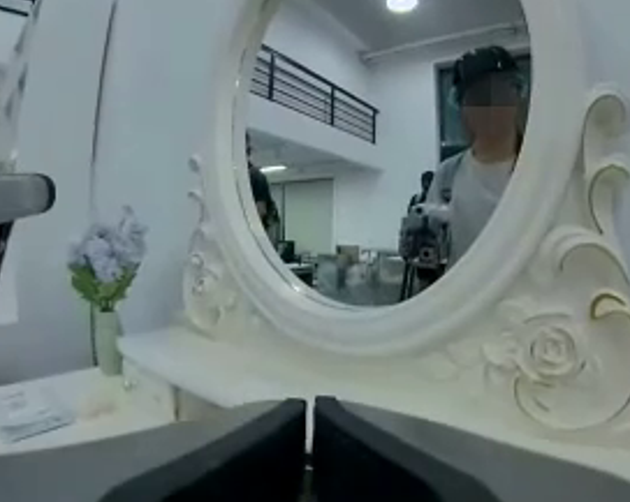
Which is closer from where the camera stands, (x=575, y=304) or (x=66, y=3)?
(x=575, y=304)

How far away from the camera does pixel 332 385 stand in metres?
0.438

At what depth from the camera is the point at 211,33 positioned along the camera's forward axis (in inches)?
24.26

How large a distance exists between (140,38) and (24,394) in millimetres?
920

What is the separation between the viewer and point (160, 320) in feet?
2.531

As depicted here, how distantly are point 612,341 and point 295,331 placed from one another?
359 mm

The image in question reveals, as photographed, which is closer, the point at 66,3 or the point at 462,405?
the point at 462,405

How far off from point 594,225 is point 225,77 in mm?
578

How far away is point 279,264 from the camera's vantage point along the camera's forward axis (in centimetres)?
52.6

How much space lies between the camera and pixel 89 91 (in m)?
0.989

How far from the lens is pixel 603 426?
25.1cm

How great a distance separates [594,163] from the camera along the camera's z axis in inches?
9.88

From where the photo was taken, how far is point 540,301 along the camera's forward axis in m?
0.290

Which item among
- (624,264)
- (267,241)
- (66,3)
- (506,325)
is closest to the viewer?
(624,264)

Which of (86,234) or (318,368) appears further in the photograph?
(86,234)

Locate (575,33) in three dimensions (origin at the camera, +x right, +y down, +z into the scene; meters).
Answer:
(0.243, -0.200, 0.247)

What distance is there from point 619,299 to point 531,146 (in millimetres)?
159

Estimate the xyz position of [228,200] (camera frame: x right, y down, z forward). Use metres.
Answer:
(-0.143, -0.083, 0.563)

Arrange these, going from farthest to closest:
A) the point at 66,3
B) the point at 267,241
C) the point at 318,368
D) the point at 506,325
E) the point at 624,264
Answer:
the point at 66,3
the point at 267,241
the point at 318,368
the point at 506,325
the point at 624,264

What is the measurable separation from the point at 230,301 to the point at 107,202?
2.193 ft

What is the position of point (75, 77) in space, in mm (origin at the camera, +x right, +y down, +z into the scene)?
(-789, -559, 945)

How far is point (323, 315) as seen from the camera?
0.439 m

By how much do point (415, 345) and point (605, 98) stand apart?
0.987 feet
